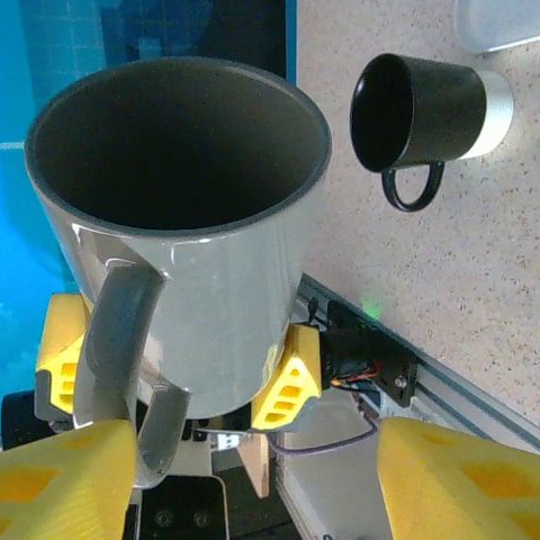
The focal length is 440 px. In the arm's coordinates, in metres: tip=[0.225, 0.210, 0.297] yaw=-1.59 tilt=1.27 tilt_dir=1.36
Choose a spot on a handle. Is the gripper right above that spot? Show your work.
Handle: pixel (110, 350)
Going straight down, the gripper lands: right of the picture
Offset right in the picture ≈ -0.012 m
Offset up in the picture ≈ 0.019 m
Picture right, in the arm's axes = (cos(yaw), sin(yaw)) = (cos(-1.59), sin(-1.59)) = (-0.019, -1.000)
Picture up, in the arm's axes = (-sin(yaw), cos(yaw)) = (1.000, -0.019)
Move = offset right × picture right + offset up × picture up = -0.012 × (-0.019, -1.000) + 0.019 × (1.000, -0.019) = (0.019, 0.012) m
Target = tip + move = (0.225, 0.210) + (0.019, 0.012) = (0.244, 0.222) m
Distance to move = √(0.019² + 0.012²) = 0.022 m
Lined up (within 0.02 m)? 0.022 ≥ 0.02, so no
